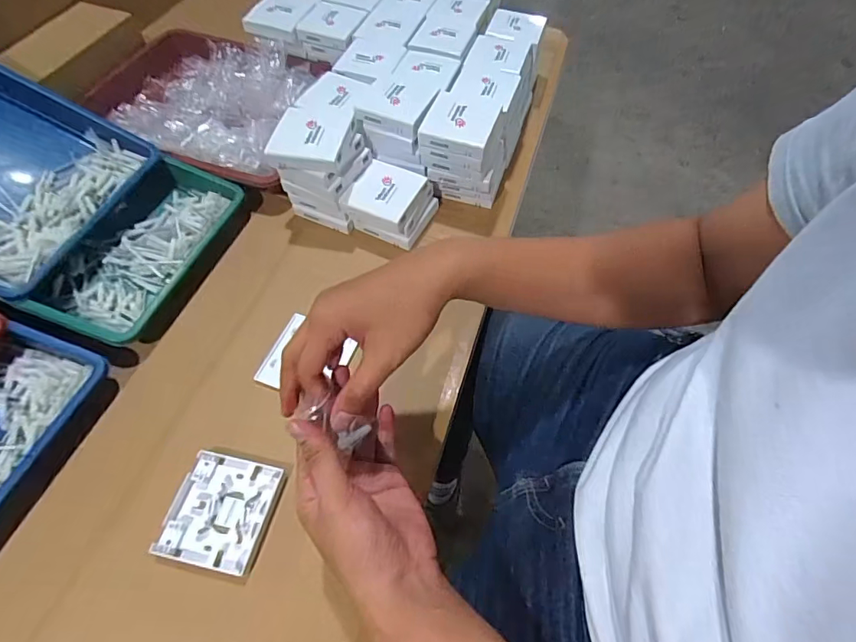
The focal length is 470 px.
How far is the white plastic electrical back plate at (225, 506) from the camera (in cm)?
43.7
